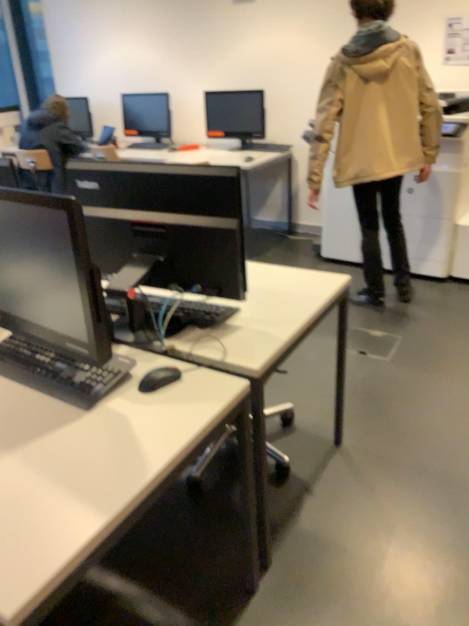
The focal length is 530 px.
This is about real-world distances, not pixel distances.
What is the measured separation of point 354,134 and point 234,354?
183cm

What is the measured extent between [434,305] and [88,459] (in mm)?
2681

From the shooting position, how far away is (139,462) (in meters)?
1.03

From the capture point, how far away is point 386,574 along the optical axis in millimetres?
1593

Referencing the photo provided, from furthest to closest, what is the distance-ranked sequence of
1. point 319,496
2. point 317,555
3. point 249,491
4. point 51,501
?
point 319,496, point 317,555, point 249,491, point 51,501

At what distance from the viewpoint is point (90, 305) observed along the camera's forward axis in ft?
3.78

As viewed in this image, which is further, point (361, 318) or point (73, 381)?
point (361, 318)

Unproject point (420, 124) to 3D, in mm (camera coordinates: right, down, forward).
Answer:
(1014, -984, 2859)

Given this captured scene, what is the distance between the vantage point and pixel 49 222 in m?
1.15

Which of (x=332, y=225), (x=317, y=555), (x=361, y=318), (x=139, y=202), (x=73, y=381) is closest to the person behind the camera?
(x=73, y=381)

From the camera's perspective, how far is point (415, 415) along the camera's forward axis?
229 centimetres

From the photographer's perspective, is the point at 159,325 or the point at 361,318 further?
the point at 361,318

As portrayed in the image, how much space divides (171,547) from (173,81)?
4163 millimetres

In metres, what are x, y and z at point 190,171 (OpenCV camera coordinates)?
(-0.12, -0.36, 1.42)

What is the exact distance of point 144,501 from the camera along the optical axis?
3.29 ft

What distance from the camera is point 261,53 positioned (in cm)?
438

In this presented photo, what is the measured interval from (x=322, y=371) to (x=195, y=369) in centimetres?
141

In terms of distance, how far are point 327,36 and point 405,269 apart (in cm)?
201

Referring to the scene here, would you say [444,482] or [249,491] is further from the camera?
[444,482]

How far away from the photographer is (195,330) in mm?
1534

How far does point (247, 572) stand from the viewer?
160 cm

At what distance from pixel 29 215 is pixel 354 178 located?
2.05 m

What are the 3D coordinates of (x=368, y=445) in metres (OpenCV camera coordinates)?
(0.55, 0.56, 2.12)
